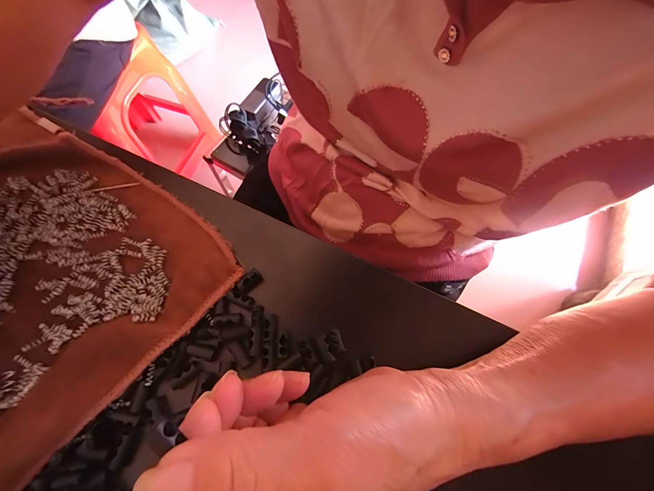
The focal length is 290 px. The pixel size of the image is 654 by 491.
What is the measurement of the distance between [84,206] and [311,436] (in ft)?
0.81

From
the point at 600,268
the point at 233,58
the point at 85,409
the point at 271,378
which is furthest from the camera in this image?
the point at 233,58

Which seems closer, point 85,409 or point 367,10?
point 85,409

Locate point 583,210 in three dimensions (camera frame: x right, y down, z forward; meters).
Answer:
(0.198, -0.027, 0.227)

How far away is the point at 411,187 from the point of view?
0.30m

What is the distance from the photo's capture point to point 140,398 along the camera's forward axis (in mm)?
183

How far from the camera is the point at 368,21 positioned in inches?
7.71

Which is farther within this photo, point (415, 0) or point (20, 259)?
point (20, 259)

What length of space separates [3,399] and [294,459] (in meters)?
0.21

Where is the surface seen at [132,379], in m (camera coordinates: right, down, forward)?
(-0.120, 0.083, 0.181)

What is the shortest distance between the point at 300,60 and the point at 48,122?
0.23 meters

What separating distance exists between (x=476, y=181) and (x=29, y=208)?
35.1 centimetres

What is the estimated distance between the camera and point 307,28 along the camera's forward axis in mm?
215

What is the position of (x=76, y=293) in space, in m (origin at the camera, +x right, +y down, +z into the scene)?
(-0.174, 0.033, 0.204)

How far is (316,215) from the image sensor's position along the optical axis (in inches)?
14.49

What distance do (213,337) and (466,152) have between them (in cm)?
22.7

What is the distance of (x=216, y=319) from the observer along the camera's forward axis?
0.20 m

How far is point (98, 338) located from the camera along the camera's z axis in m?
0.19

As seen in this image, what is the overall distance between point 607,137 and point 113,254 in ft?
1.10

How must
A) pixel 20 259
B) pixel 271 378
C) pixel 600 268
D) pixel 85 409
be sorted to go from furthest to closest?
1. pixel 600 268
2. pixel 20 259
3. pixel 85 409
4. pixel 271 378

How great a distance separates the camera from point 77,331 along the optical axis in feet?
0.64

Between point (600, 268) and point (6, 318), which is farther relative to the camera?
point (600, 268)

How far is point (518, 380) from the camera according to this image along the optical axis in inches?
5.62
